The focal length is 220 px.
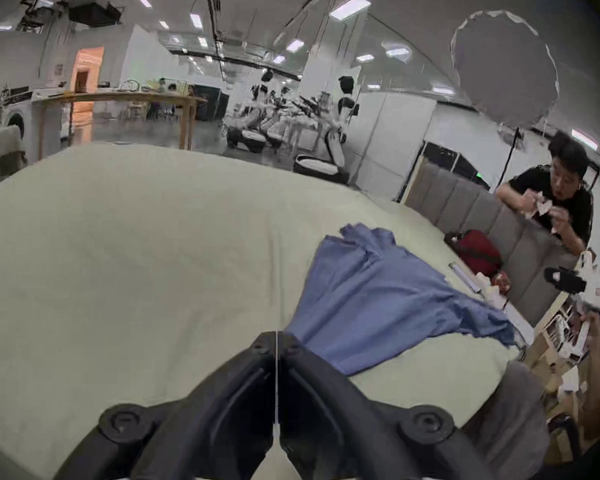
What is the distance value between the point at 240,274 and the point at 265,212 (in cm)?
25.8

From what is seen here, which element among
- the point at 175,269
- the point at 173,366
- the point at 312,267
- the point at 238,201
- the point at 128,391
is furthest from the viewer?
the point at 238,201

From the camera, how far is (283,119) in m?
4.336

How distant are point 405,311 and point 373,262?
143 mm

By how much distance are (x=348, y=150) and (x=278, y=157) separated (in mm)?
1323

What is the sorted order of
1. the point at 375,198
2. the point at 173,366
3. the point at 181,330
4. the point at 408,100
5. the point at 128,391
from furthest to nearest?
the point at 408,100 > the point at 375,198 > the point at 181,330 > the point at 173,366 > the point at 128,391

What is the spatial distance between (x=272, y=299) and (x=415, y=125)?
10.447ft

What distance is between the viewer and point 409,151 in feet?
8.513

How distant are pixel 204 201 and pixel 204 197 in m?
0.025

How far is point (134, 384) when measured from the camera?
128 millimetres

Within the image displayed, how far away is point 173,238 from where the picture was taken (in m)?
0.332

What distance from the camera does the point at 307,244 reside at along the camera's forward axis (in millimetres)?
468

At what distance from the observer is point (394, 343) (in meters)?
0.284

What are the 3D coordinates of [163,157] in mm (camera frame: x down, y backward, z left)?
(-344, -724, 549)

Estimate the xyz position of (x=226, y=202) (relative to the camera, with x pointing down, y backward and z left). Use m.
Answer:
(-0.095, -0.521, 0.185)

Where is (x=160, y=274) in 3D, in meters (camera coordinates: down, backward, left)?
(0.049, -0.255, 0.193)

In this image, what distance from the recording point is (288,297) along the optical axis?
313 millimetres

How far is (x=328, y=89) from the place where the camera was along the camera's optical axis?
195.11 inches

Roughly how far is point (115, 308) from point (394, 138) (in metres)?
3.477

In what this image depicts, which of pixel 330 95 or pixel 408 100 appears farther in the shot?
pixel 330 95

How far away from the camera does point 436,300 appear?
41.0 centimetres

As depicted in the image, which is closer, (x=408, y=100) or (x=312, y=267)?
(x=312, y=267)

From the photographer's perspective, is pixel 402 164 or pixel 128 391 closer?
pixel 128 391
